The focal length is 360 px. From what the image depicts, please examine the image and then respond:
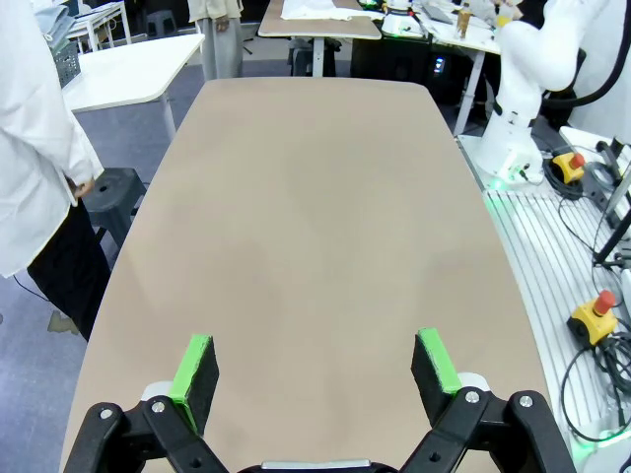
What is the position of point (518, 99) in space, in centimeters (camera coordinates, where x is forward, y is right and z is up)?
(69.0, 47.6, 33.7)

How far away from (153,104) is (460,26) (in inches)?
92.85

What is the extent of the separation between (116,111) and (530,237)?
3037 mm

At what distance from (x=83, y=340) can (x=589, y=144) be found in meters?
2.117

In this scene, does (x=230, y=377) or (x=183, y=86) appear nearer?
(x=230, y=377)

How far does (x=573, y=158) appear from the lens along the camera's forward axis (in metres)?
0.809

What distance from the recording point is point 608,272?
2.181 feet

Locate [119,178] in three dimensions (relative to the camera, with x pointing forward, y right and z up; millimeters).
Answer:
(1338, -814, 273)

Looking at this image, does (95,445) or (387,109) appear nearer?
(95,445)

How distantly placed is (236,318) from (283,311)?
0.197 feet

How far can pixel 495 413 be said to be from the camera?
0.087 m

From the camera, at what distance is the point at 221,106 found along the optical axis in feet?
2.564

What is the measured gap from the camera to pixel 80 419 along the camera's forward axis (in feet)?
1.081

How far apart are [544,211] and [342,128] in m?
0.561

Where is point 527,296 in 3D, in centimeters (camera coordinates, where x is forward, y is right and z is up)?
(62.5, 43.0, -10.5)

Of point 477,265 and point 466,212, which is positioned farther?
point 466,212

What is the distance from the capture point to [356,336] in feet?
1.386

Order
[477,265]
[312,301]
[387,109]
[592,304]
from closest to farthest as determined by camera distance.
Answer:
[312,301]
[477,265]
[592,304]
[387,109]

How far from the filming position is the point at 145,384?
36.8 centimetres

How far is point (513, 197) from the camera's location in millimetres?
810

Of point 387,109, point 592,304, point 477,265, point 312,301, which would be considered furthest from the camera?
point 387,109

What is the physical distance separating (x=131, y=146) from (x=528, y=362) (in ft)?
8.340

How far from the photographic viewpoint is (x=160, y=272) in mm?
475
